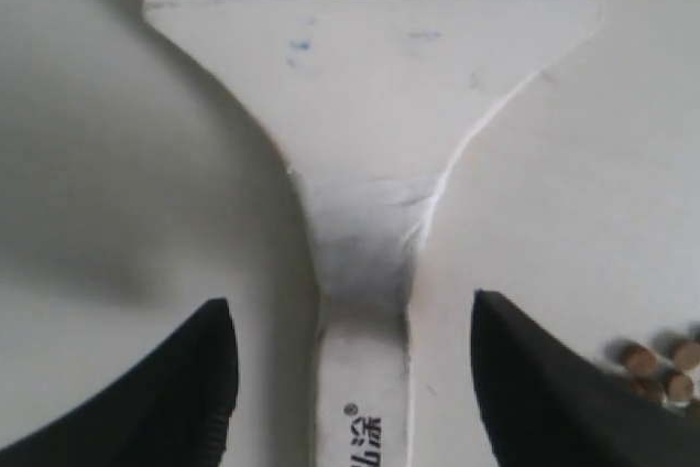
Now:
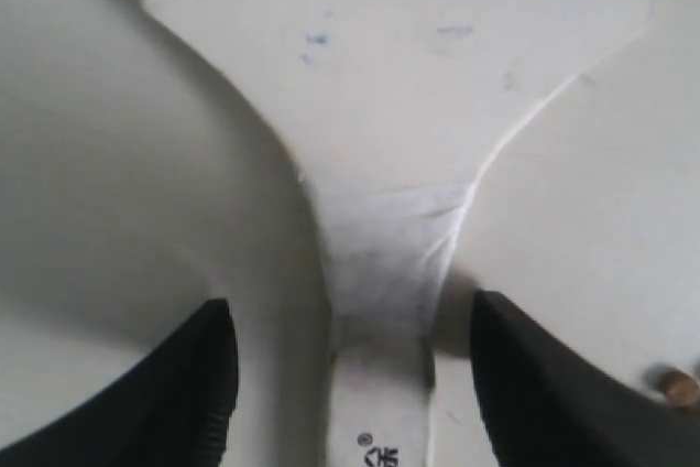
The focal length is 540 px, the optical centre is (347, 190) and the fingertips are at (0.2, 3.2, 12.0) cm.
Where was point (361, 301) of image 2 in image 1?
[346, 282]
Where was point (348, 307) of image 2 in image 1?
[334, 288]
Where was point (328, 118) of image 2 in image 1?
[310, 116]
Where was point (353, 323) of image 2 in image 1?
[339, 302]
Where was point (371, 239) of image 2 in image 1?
[353, 225]
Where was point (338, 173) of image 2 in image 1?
[320, 166]
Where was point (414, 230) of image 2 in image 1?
[392, 216]
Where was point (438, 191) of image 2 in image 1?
[413, 181]
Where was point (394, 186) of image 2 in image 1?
[373, 177]
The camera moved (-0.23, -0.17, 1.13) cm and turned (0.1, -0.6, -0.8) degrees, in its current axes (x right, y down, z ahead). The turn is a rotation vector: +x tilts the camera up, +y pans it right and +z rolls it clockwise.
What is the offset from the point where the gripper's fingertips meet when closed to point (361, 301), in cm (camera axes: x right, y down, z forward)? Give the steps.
Same point in image 1: (346, 282)
Lens distortion: small
Without the rotation = (346, 282) rotated by (-0.1, 0.6, 0.8) degrees = (350, 283)
Disparity in y = 283 - 301 = -18 px
Pixels from centre = 283 - 190 = 93 px
Depth = (focal length * move down - pixels from centre * move ahead) / disparity = (540 * (-0.17) - 93 * 1.13) / (-18) = (-91.8 - 105.09) / (-18) = -196.89 / (-18) = 10.9 cm
Right of the camera = (x - centre x) * depth / focal length = (361 - 347) * 10.9 / 540 = 0.3 cm
Down from the camera = (y - centre y) * depth / focal length = (301 - 190) * 10.9 / 540 = 2.2 cm
From the fingertips = (right, down, depth) - fingertips = (0.3, 2.2, 10.9) - (0.2, 3.2, 12.0) = (0.1, -1.0, -1.1) cm
Between the fingers? maybe
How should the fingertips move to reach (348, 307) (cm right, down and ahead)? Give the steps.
Same point in image 1: (334, 288)
Lens distortion: small
Without the rotation = (334, 288) rotated by (-0.1, 0.6, 0.8) degrees = (338, 289)
Disparity in y = 289 - 307 = -18 px
Pixels from centre = 289 - 190 = 99 px
Depth = (focal length * move down - pixels from centre * move ahead) / disparity = (540 * (-0.17) - 99 * 1.13) / (-18) = (-91.8 - 111.87) / (-18) = -203.67 / (-18) = 11.3 cm
Right of the camera = (x - centre x) * depth / focal length = (348 - 347) * 11.3 / 540 = 0.0 cm
Down from the camera = (y - centre y) * depth / focal length = (307 - 190) * 11.3 / 540 = 2.4 cm
From the fingertips = (right, down, depth) - fingertips = (0.0, 2.4, 11.3) - (0.2, 3.2, 12.0) = (-0.2, -0.8, -0.7) cm
Between the fingers? yes
